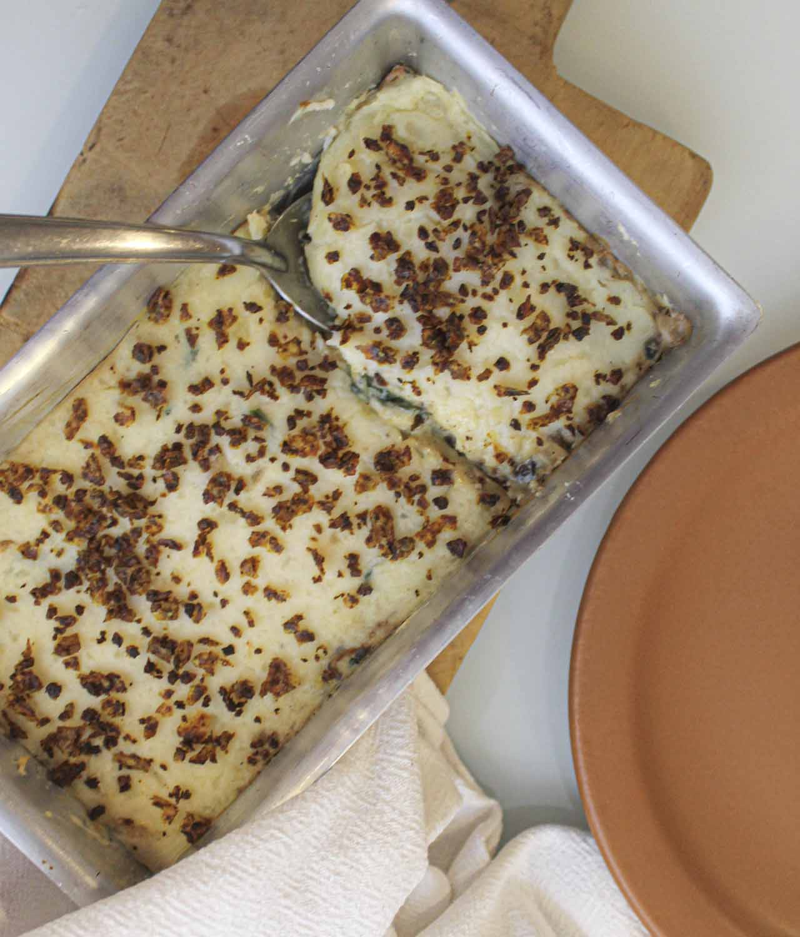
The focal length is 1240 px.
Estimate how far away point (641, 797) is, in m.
0.459
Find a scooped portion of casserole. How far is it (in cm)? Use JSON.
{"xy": [473, 286], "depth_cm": 42.4}
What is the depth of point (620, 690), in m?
0.456
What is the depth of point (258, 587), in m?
0.428
